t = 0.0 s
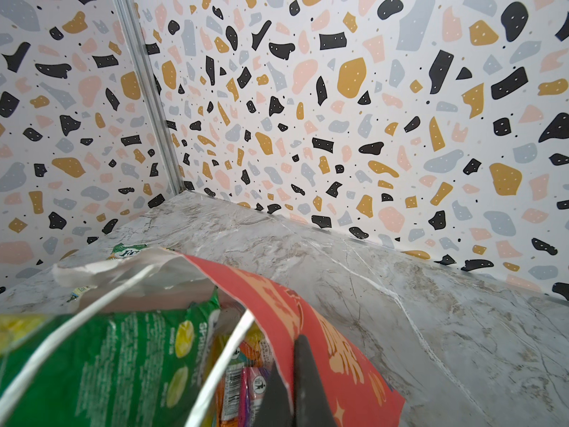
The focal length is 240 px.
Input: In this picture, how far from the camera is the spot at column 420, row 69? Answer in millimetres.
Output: 399mm.
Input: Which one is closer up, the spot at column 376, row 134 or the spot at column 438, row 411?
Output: The spot at column 438, row 411.
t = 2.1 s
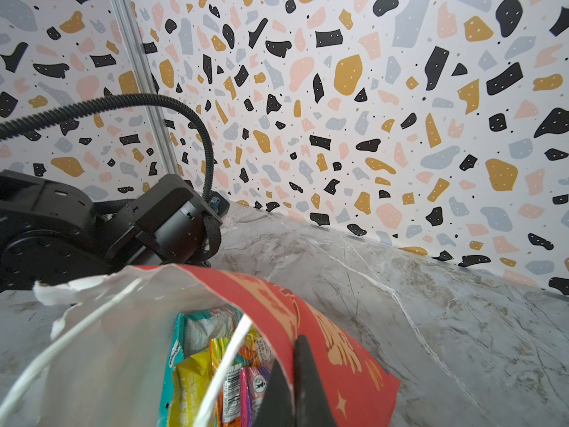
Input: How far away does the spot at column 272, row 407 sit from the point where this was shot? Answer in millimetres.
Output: 62mm.
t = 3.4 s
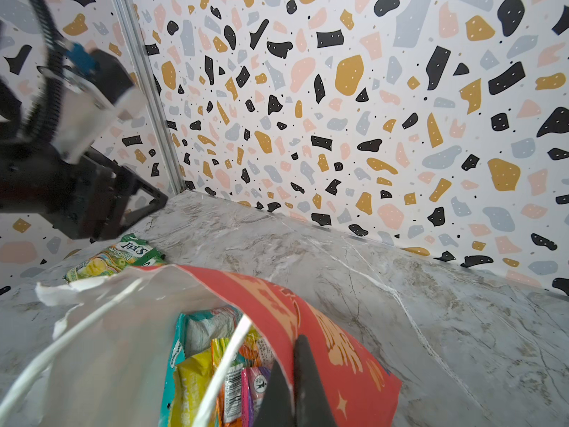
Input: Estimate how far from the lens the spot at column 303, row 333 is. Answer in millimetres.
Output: 94mm.
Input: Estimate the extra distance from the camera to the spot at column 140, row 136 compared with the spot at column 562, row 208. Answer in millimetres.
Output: 348mm.
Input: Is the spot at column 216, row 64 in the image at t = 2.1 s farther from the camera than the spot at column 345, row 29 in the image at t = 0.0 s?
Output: Yes.
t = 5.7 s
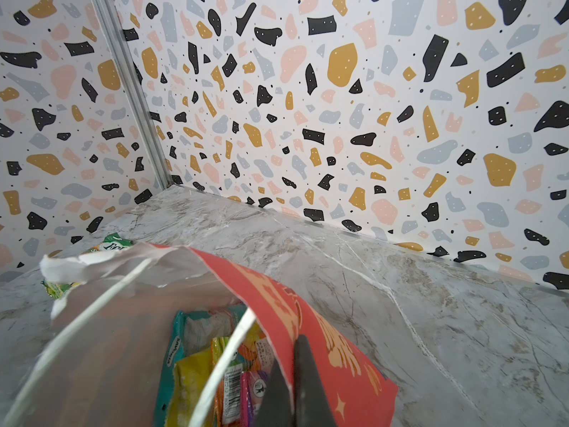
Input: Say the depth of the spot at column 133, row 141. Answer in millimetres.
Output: 726mm.
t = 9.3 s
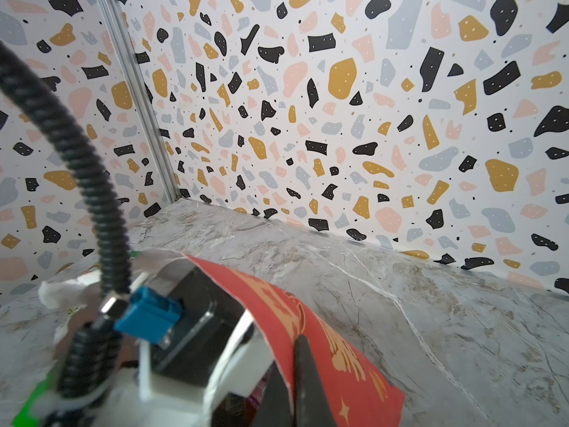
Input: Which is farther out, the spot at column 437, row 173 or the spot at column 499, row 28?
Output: The spot at column 437, row 173.
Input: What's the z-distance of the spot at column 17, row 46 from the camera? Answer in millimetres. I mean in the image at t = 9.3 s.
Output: 503mm.
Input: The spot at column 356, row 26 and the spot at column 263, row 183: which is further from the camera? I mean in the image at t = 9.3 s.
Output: The spot at column 263, row 183.
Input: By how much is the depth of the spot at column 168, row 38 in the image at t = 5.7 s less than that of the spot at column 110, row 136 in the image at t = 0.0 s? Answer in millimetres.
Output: 94mm.
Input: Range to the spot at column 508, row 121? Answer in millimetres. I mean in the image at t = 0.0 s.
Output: 371mm.
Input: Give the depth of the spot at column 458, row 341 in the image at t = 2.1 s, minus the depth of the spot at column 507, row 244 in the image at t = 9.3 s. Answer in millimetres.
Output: -79mm.
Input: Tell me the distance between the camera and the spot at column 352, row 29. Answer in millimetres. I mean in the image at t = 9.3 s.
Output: 408mm.
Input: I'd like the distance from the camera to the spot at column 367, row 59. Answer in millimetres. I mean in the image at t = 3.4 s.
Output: 431mm.
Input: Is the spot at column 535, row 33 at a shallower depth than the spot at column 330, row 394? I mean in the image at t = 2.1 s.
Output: No.
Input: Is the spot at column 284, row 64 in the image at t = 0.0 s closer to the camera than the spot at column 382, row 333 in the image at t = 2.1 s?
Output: No.
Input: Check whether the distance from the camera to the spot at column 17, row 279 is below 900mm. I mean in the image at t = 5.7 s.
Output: Yes.
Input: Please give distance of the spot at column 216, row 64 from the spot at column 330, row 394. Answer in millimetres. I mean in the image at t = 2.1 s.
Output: 661mm.
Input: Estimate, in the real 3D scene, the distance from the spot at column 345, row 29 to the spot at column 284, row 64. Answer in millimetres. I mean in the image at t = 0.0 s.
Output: 135mm.
